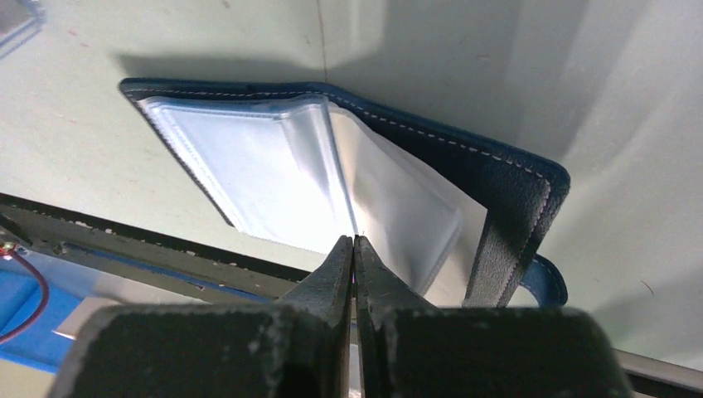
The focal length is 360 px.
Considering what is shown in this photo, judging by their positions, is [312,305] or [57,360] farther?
[57,360]

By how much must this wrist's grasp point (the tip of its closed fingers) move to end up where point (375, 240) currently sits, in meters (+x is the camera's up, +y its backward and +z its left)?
(-0.001, -0.007, -0.010)

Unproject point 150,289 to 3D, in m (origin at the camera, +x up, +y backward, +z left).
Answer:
(-0.103, -0.410, 0.236)

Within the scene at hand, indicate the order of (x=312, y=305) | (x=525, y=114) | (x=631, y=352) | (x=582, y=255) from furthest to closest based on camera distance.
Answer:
1. (x=631, y=352)
2. (x=582, y=255)
3. (x=525, y=114)
4. (x=312, y=305)

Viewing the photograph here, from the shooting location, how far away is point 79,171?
0.712 feet

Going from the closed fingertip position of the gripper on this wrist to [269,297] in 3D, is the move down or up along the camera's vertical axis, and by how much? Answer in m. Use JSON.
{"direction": "down", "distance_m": 0.067}

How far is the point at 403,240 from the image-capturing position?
143 mm

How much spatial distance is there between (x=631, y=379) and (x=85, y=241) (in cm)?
45.5

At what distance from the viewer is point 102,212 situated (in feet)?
0.868

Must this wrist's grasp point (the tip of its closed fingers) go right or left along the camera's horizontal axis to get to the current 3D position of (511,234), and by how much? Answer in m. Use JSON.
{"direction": "right", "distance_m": 0.059}

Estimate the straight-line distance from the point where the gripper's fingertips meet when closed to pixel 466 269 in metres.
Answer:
0.052

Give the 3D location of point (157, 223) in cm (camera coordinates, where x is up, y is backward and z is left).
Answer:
(-1.6, -25.1, 13.9)

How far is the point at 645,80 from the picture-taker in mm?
88

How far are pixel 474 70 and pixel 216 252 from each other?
0.229 metres

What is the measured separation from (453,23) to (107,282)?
508mm

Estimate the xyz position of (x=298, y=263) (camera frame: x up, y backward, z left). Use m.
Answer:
(-0.042, -0.239, 0.037)

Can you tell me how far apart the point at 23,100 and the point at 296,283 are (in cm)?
18.7

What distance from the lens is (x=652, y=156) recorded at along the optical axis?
10.4 cm

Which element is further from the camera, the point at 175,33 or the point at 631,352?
the point at 631,352

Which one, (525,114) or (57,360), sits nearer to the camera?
(525,114)

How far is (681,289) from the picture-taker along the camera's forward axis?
0.151m

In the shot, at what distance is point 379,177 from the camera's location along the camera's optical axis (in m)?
0.131

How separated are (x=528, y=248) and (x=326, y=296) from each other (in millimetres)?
88

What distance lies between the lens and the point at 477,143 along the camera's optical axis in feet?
0.367

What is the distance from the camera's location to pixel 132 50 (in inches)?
4.96

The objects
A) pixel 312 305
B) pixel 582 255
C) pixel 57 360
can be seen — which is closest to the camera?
pixel 312 305

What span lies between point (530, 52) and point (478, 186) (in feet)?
0.150
